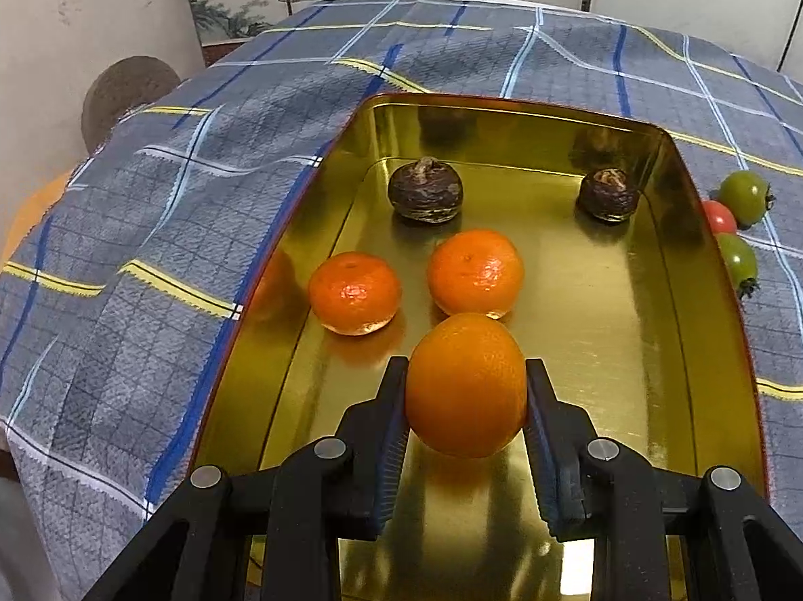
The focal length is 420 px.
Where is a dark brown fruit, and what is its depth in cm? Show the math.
Pixel: (422, 189)
Edge pixels: (389, 180), (462, 198)
Span in the image = √((462 - 389)² + (198 - 180)²) = 75 px
Physical span ≈ 3.9 cm
Distance from the camera = focal length · physical span / span in the image = 420 · 3.9 / 75 = 21.8 cm
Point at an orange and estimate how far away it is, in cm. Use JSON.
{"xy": [467, 369], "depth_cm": 9.9}
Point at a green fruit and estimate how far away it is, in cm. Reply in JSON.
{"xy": [738, 256], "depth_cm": 17.5}
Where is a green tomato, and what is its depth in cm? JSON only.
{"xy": [746, 195], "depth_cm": 21.6}
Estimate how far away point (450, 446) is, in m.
0.100
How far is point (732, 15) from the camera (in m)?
0.658
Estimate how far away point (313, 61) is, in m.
0.372
